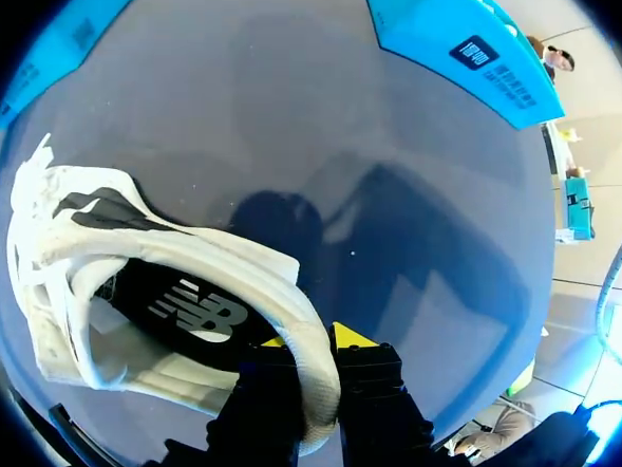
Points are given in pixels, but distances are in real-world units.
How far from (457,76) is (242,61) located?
0.928 feet

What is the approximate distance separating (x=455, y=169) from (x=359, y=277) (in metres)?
0.175

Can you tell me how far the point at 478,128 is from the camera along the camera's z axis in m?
0.233

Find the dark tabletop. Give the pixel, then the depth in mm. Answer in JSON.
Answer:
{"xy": [317, 120], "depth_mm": 175}

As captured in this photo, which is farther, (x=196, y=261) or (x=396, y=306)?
(x=396, y=306)

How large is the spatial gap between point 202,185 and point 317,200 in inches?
3.60

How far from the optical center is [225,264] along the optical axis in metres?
0.080

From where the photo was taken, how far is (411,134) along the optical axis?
199mm

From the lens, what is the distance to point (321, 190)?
0.176m

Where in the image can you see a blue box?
(454,45)

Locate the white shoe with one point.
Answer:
(64, 288)

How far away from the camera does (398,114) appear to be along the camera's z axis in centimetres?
19.5

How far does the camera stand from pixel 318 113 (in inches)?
6.88

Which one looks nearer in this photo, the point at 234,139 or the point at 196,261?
the point at 196,261

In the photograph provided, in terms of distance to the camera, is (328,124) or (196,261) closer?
(196,261)

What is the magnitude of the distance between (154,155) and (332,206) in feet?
0.512

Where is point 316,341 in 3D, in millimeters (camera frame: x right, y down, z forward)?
(2, 40, 76)

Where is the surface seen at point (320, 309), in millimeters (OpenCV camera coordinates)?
(8, 62, 176)

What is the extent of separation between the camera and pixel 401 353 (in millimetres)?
198

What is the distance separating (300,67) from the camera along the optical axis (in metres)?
0.170
